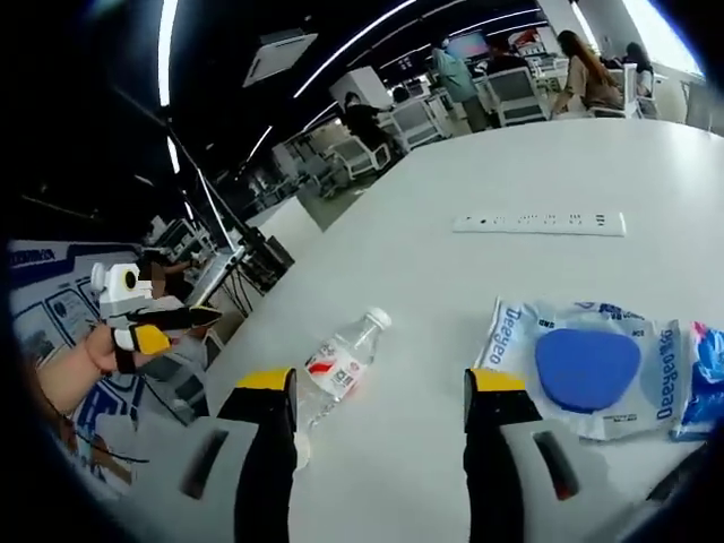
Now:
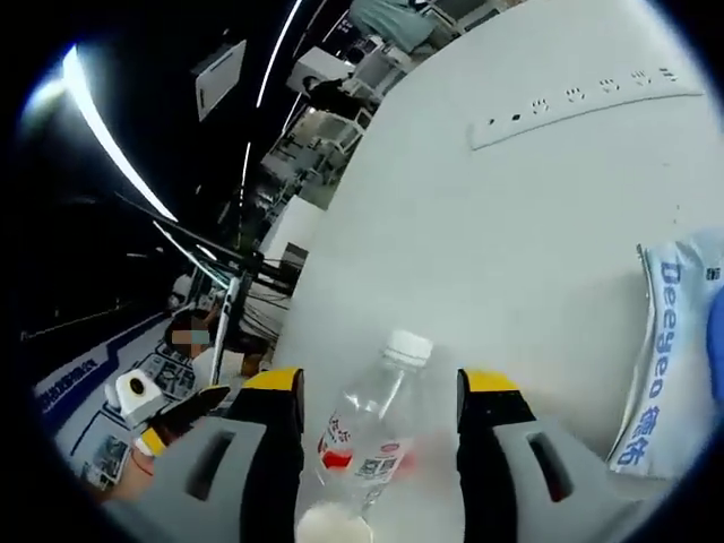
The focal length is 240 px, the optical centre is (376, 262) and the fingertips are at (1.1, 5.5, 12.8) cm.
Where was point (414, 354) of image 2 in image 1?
[381, 321]
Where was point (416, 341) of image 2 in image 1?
[383, 315]
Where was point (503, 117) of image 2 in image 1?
[476, 218]
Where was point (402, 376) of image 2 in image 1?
[371, 329]
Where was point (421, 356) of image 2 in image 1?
[383, 323]
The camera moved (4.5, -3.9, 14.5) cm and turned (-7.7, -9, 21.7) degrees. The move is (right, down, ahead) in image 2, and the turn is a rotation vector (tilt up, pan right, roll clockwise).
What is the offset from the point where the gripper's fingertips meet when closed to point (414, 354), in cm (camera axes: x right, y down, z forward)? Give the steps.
Same point in image 1: (381, 321)
Lens distortion: small
With the camera's turn undone = (381, 321) rotated by (7.7, 9, -21.7) degrees = (433, 276)
Shift in y = 276 − 354 = -78 px
Pixels from centre = 276 − 262 = 14 px
Depth = (focal length × move down − pixels from centre × move ahead) / shift = (240 × (-3.9) − 14 × 14.5) / (-78) = (-936 − 203) / (-78) = -1139 / (-78) = 14.6 cm
Right of the camera ≈ 2.5 cm
Down from the camera ≈ 6.0 cm
From the fingertips = (right, down, depth) − fingertips = (2.5, 6.0, 14.6) − (1.1, 5.5, 12.8) = (1.4, 0.5, 1.8) cm
Between the fingers? no
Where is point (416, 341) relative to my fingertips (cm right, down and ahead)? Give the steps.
Same point in image 1: (383, 315)
Lens distortion: small
With the camera's turn undone = (383, 315) rotated by (7.7, 9, -21.7) degrees = (433, 270)
Shift in y = 270 − 341 = -71 px
Pixels from centre = 270 − 262 = 8 px
Depth = (focal length × move down − pixels from centre × move ahead) / shift = (240 × (-3.9) − 8 × 14.5) / (-71) = (-936 − 116) / (-71) = -1052 / (-71) = 14.8 cm
Right of the camera ≈ 2.6 cm
Down from the camera ≈ 5.2 cm
From the fingertips = (right, down, depth) − fingertips = (2.6, 5.2, 14.8) − (1.1, 5.5, 12.8) = (1.5, -0.3, 2.0) cm
Between the fingers? no
